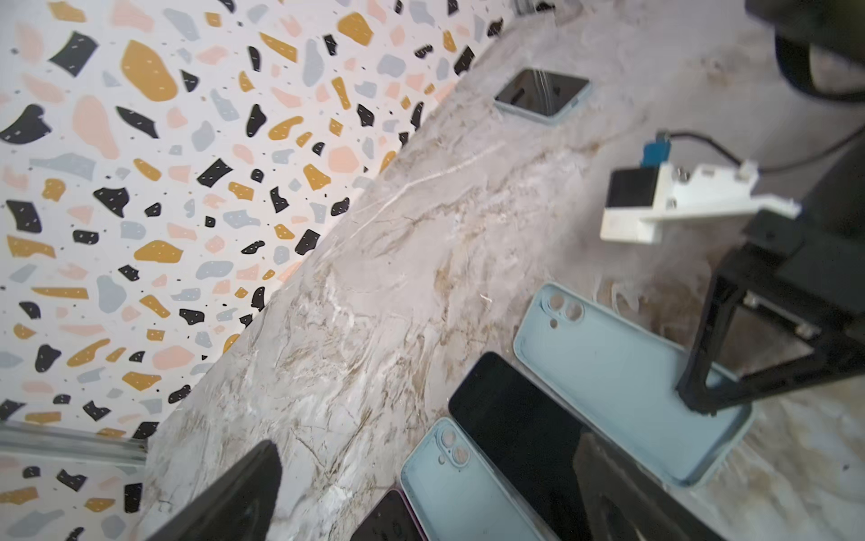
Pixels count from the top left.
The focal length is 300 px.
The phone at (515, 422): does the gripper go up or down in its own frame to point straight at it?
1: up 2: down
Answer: 2
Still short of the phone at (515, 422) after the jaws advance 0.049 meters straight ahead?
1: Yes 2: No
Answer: 1
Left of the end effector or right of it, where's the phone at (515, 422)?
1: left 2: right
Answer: 2
